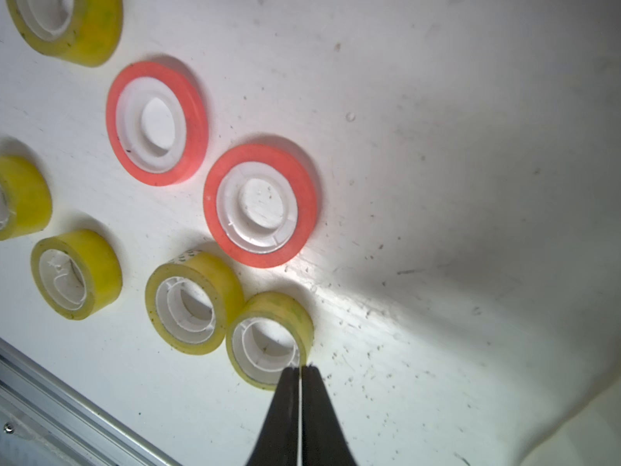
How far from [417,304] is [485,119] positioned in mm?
74

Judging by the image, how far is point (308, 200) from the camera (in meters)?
0.11

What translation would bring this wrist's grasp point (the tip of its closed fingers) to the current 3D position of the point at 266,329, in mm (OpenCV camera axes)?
(-19, 0, 48)

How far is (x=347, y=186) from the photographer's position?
11.4 cm

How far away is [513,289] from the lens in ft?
0.37

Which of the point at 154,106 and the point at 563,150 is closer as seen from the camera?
the point at 563,150

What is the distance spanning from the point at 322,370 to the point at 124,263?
0.13 m

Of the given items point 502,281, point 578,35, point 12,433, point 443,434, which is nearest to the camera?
point 578,35

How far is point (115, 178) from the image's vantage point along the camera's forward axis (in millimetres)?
137

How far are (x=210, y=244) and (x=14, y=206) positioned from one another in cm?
11.4

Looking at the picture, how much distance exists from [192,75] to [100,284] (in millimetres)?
119

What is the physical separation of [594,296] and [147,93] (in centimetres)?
20.4

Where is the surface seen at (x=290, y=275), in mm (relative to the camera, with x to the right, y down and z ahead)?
(-10, 20, 132)

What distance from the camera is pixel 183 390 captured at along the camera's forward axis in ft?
0.56

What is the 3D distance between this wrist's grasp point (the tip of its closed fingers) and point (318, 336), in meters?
0.04

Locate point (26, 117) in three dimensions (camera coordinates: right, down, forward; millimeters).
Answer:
(-162, -61, 139)

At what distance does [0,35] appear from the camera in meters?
0.13

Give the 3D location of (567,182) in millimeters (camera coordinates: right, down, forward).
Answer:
(92, -17, 100)

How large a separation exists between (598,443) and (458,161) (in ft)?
0.43

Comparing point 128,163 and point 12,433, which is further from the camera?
point 12,433

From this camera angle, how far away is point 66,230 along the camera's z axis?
0.15 meters

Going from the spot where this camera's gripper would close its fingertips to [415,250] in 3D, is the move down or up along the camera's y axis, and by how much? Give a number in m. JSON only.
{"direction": "up", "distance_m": 0.043}

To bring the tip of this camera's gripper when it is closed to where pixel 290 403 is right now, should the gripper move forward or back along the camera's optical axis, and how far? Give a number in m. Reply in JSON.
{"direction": "back", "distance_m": 0.021}

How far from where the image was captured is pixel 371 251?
120 mm

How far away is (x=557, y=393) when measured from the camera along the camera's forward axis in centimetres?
12.0

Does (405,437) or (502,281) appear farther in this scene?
(405,437)

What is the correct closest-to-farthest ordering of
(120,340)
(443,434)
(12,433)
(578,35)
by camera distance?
(578,35), (443,434), (120,340), (12,433)
